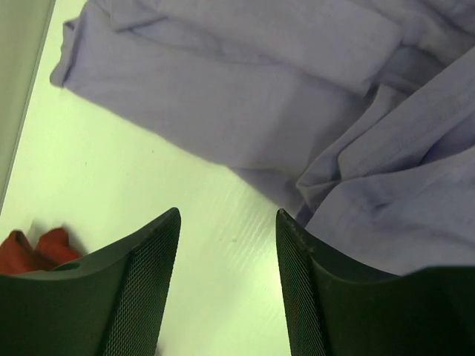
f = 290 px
Splitting the image down the middle, would the left piece hold more or less of the fabric at column 335, row 103 than the right piece?
less

A puck slides from the fabric at column 335, row 103 horizontally toward the left border of the image. Will it go over the image's central vertical line?
yes

